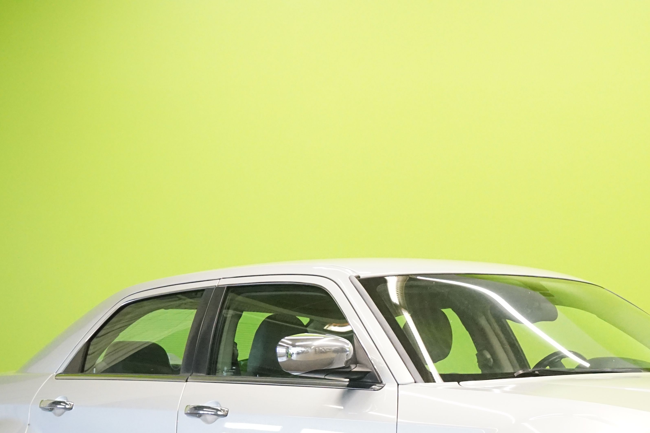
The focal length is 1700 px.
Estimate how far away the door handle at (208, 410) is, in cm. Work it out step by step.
Endpoints: (184, 410), (228, 410)
Actual span ≈ 15.0 cm
Span in the image = 228 − 184 = 44 px
Depth = focal length × actual span / span in the image = 1700 × 15.0 / 44 = 579.5 cm
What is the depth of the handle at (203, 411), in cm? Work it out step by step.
Endpoints: (184, 410), (228, 411)
Actual span ≈ 15.2 cm
Span in the image = √((228 − 184)² + (411 − 410)²) = 44 px
Depth = focal length × actual span / span in the image = 1700 × 15.2 / 44 = 587.3 cm
